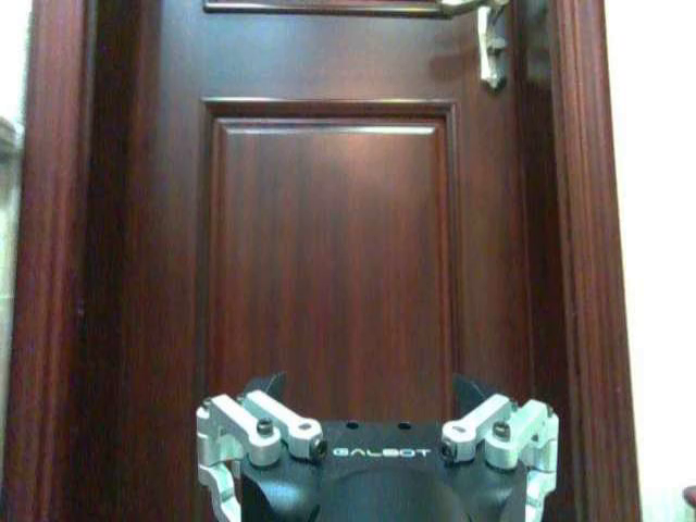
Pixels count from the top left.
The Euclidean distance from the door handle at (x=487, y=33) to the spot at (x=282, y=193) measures 16.9 inches.
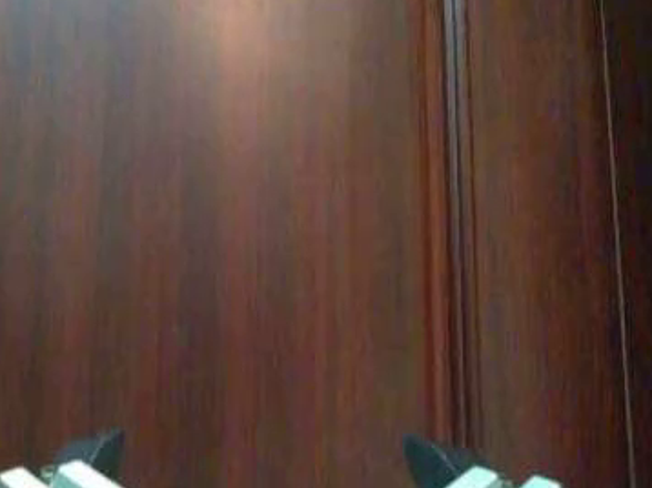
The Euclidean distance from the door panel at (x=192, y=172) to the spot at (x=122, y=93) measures 2.7 inches.
